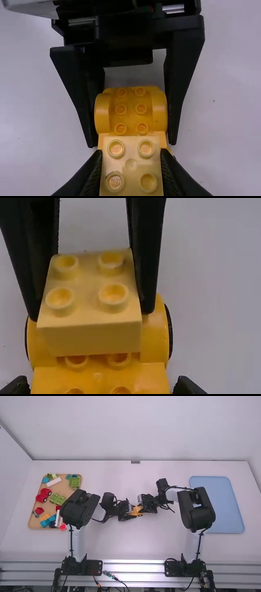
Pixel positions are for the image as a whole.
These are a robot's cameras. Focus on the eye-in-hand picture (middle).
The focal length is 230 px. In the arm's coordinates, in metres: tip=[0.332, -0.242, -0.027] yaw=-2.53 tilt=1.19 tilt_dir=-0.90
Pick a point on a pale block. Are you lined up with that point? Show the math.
Pale block: pixel (90, 335)
Going straight down, the gripper lands at: (99, 390)
Error right in the image ≈ 0.001 m
Error up in the image ≈ 0.007 m
Image right, in the arm's axes = (cos(yaw), sin(yaw)) = (cos(-2.53), sin(-2.53)) = (-0.819, -0.574)
Image up, in the arm's axes = (-sin(yaw), cos(yaw)) = (0.574, -0.819)
Move = error right · image right + error up · image up = 0.001 · (-0.819, -0.574) + 0.007 · (0.574, -0.819) = (0.003, -0.006) m
New position = tip + move = (0.332, -0.242) + (0.003, -0.006) = (0.335, -0.248) m
Distance to move = √(0.003² + (-0.006)²) = 0.007 m
Lined up (within 0.02 m)? 0.007 < 0.02, so yes
